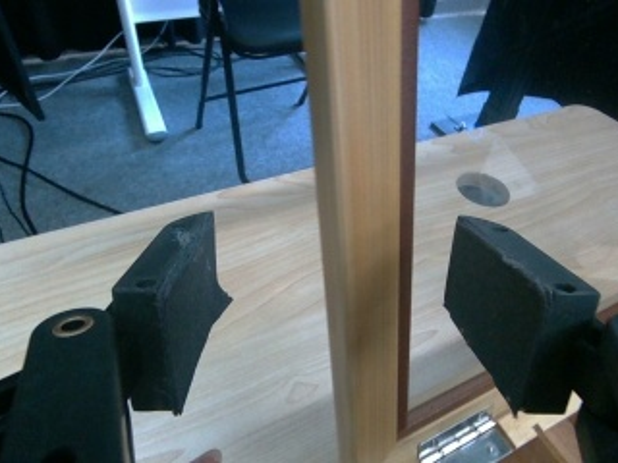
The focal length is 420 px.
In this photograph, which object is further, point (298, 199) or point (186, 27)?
point (186, 27)

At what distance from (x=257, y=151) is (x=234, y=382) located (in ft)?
3.832

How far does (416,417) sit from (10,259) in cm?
30.0

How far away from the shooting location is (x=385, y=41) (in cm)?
9.0

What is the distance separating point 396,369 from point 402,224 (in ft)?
0.171

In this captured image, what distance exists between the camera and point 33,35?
5.198 ft

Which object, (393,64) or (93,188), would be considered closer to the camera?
(393,64)

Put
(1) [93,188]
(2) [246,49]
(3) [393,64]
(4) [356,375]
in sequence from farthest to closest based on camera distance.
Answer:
(1) [93,188] → (2) [246,49] → (4) [356,375] → (3) [393,64]

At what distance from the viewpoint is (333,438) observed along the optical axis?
0.235 meters

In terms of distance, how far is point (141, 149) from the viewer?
4.407 ft

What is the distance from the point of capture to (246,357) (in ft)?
0.866

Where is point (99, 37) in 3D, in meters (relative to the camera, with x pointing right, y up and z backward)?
(-0.870, 0.806, -1.691)

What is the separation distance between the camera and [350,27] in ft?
0.282

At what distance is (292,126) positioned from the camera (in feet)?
4.836

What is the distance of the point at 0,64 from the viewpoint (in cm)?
118.9

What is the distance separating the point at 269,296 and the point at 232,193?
4.48 inches

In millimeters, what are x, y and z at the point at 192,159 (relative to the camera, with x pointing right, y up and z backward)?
(-374, 232, -1326)
